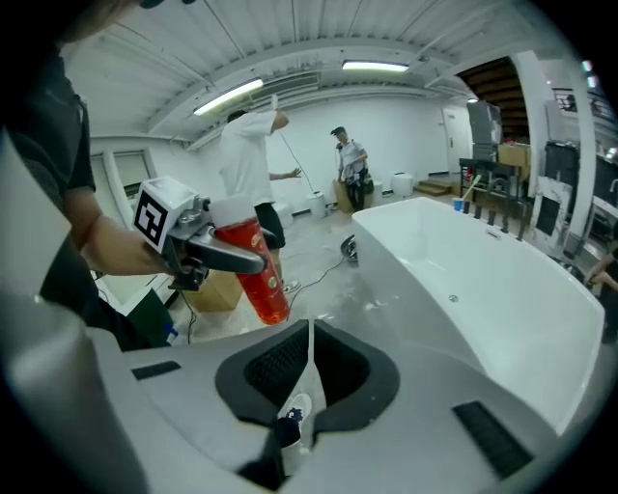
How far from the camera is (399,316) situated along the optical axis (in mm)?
652

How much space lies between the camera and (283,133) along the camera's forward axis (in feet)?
9.15

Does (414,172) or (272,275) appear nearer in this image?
(272,275)

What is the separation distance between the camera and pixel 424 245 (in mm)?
1100

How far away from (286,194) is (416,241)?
121.56 inches

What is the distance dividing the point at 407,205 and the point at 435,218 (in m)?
0.27

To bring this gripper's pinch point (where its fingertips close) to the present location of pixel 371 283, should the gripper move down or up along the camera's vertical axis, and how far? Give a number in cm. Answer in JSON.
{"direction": "down", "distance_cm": 22.2}

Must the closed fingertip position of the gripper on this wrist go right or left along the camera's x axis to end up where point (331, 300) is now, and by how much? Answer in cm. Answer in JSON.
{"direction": "right", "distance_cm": 18.0}

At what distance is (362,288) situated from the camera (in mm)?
1193

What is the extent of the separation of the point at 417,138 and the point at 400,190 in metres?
1.65

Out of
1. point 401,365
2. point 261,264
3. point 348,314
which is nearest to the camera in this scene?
point 261,264

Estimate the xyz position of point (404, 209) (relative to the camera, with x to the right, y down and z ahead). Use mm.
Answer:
(802, -329, 1116)

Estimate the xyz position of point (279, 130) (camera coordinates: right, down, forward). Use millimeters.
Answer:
(-716, -2661, 2752)

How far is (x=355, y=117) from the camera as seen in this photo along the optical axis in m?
2.62

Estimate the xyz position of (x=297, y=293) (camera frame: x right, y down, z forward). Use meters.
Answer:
(-0.126, 0.439, 1.350)

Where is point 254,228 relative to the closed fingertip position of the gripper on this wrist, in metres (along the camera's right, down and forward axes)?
(-0.065, -0.078, 0.070)

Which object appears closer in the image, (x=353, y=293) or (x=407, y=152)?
(x=353, y=293)

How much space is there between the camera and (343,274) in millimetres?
1415

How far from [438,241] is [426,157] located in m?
3.85

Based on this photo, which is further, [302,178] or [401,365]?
[302,178]

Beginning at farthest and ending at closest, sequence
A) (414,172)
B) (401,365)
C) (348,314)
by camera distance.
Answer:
(414,172) → (348,314) → (401,365)

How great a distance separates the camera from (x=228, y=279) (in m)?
1.38

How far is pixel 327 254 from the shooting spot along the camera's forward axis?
5.964 ft

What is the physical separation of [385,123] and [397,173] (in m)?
1.27

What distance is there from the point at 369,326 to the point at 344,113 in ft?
13.12

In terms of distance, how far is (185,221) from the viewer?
14.7 centimetres

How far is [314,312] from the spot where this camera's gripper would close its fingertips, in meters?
1.12
